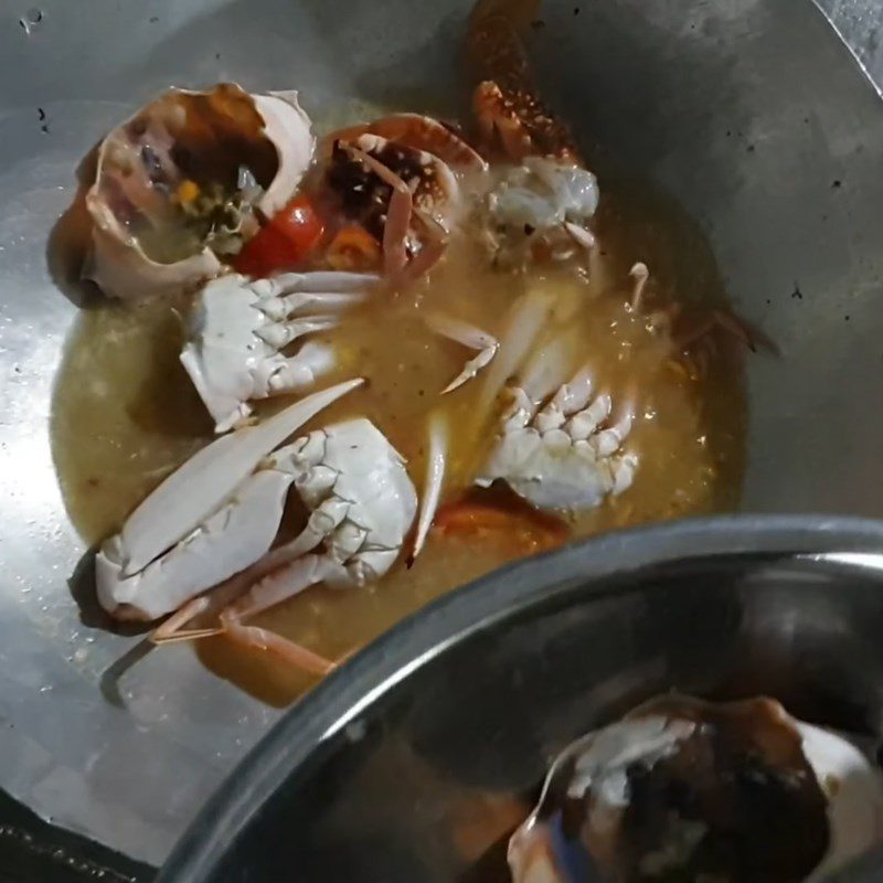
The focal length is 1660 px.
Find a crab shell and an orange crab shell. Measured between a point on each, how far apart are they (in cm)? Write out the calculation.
Crab shell: at (160, 136), depth ≈ 54.9 cm
Orange crab shell: at (416, 138), depth ≈ 56.1 cm
Difference across the image ≈ 8.5 cm
Depth difference = 56.1 − 54.9 = 1.2 cm
Distance = √(difference across the image² + depth difference²) = √(8.5² + 1.2²) = 8.6 cm
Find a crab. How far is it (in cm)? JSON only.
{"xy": [244, 521], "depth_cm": 51.9}
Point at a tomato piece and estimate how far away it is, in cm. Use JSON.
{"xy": [502, 524], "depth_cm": 54.0}
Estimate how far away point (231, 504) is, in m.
0.521
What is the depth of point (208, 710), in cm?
52.6
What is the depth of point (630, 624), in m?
0.413
